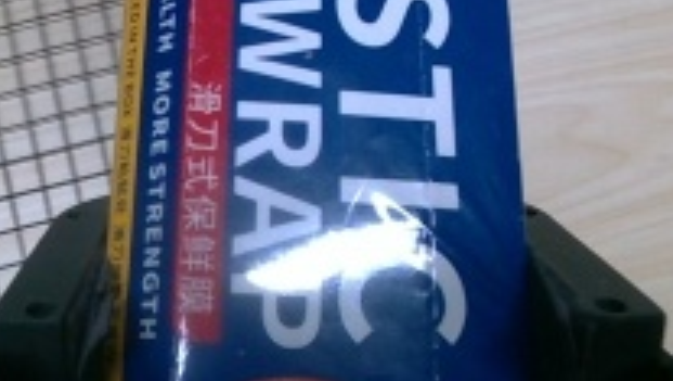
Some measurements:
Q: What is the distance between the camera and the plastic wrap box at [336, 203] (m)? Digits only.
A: 0.083
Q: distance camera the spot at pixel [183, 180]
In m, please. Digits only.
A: 0.081
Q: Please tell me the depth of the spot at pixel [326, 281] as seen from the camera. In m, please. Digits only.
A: 0.080
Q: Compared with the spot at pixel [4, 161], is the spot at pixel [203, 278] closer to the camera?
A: yep
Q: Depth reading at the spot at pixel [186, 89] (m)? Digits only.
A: 0.084
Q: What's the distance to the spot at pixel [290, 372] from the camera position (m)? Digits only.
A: 0.077
